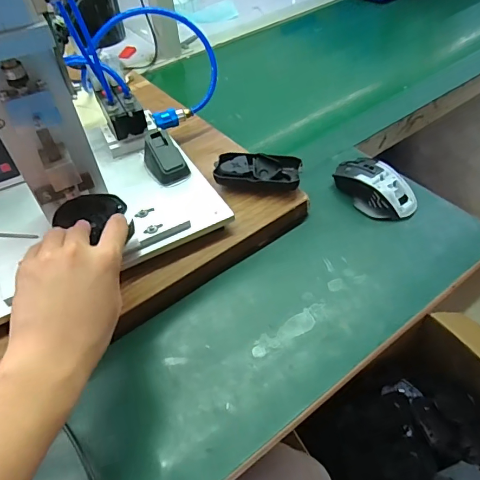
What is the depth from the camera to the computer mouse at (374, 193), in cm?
55.2
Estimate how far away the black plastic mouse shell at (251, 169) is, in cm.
54.5
